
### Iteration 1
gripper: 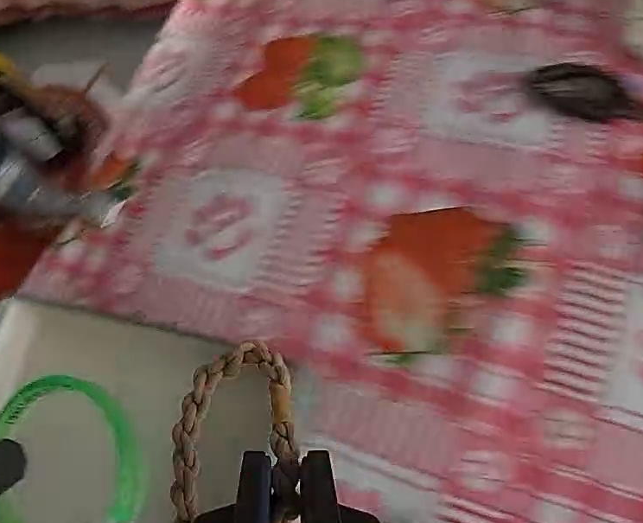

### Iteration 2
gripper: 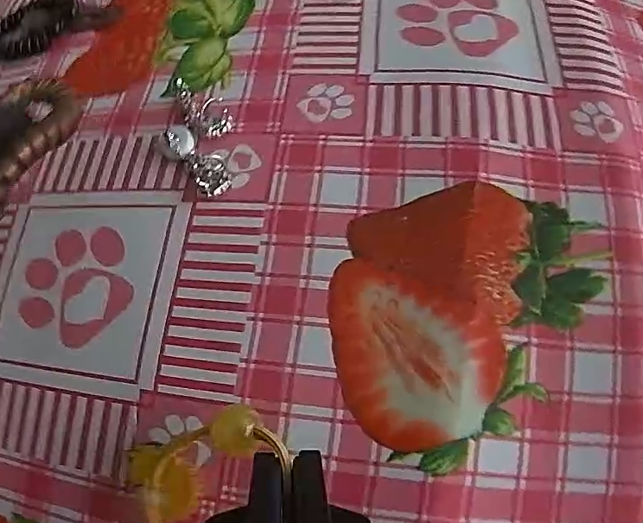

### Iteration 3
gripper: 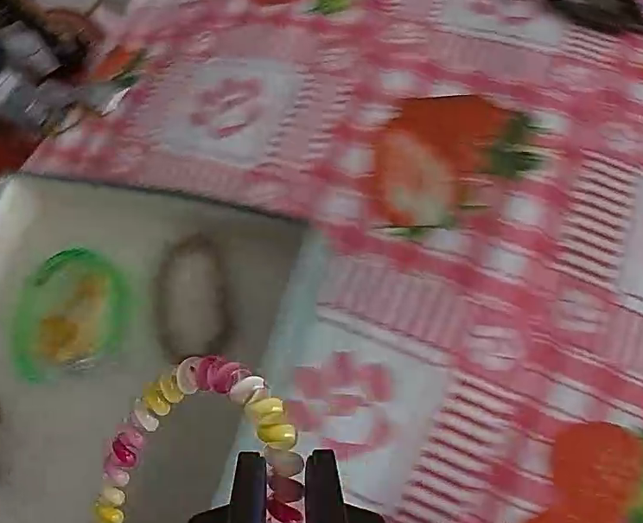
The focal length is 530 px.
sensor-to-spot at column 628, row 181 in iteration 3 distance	22.0 cm

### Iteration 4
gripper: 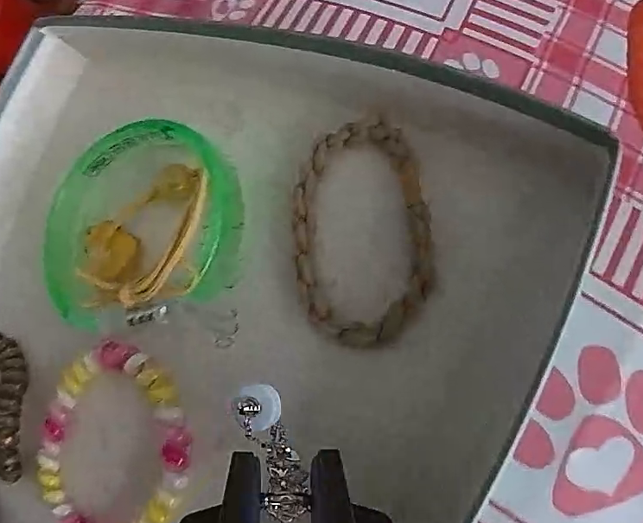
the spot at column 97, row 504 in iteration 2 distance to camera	14.0 cm
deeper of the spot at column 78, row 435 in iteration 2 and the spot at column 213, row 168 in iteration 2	the spot at column 213, row 168 in iteration 2
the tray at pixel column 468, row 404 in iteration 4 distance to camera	13.2 cm
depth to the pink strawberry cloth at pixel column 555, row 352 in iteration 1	22.0 cm
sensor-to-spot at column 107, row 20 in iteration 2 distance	22.4 cm
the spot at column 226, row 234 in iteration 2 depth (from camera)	17.0 cm
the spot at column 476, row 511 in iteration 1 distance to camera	20.0 cm
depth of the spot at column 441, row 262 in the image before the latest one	22.8 cm
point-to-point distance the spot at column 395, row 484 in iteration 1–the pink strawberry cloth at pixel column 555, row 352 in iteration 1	9.3 cm
